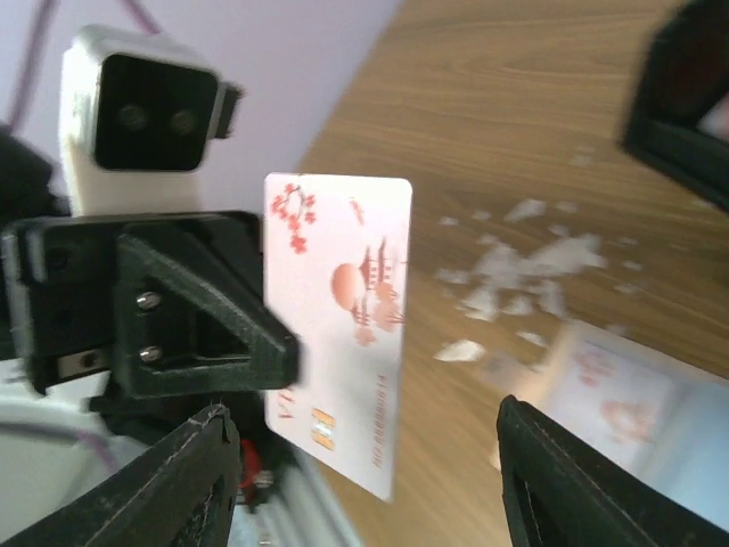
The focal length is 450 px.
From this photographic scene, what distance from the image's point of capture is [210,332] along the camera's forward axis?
0.18 metres

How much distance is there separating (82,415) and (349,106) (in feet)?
1.63

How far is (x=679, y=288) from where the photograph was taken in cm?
24.6

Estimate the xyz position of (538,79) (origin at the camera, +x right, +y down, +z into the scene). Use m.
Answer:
(0.153, -0.174, 0.394)

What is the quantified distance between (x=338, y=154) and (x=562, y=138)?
318mm

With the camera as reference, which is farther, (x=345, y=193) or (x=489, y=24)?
(x=489, y=24)

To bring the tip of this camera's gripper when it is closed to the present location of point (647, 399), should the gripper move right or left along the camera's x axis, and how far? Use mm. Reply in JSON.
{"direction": "right", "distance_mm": 149}

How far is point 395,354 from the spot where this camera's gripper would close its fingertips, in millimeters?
22

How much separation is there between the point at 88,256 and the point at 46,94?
1.737ft

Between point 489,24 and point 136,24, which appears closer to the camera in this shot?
point 489,24

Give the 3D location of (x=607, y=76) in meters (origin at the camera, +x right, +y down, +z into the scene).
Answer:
(0.187, -0.154, 0.342)

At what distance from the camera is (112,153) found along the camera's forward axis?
0.15 meters

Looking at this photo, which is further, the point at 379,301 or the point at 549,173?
the point at 549,173

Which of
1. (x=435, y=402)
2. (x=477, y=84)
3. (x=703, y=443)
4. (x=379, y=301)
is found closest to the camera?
(x=379, y=301)

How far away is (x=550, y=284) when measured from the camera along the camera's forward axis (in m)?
0.30

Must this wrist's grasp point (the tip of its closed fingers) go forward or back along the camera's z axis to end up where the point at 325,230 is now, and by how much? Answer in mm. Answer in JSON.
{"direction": "forward", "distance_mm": 26}

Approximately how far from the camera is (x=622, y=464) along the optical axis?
0.23 meters

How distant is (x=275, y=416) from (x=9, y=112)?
595 mm

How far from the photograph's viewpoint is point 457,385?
1.050 ft

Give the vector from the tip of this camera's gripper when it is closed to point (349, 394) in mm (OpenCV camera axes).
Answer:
(-5, 1, 30)

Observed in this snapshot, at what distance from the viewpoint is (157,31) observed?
1.871ft

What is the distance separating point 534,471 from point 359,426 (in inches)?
2.32

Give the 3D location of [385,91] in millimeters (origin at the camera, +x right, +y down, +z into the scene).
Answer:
(25, -240, 581)

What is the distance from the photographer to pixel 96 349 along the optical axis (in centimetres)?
17.2

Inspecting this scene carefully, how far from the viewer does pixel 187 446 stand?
2.81 inches

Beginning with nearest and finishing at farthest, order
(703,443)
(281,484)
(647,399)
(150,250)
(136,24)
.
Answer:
(150,250), (703,443), (647,399), (281,484), (136,24)

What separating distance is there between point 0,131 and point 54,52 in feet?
1.43
